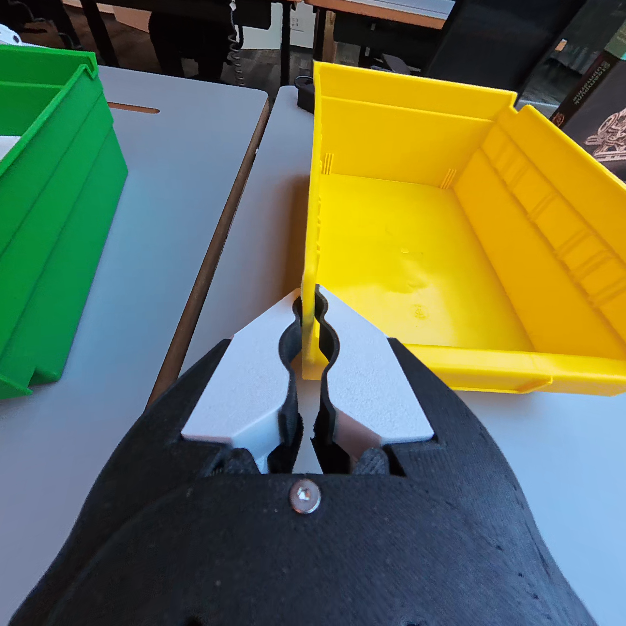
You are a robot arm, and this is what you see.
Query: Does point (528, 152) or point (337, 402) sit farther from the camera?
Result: point (528, 152)
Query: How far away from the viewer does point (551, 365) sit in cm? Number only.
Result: 14.8
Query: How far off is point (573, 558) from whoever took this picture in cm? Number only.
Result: 14.3
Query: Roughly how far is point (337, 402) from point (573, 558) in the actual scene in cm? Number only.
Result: 18.8
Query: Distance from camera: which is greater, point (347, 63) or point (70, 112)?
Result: point (347, 63)
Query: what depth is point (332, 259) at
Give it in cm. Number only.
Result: 25.4
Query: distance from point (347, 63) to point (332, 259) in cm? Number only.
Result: 328.0
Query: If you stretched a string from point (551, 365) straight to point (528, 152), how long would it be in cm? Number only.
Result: 21.6
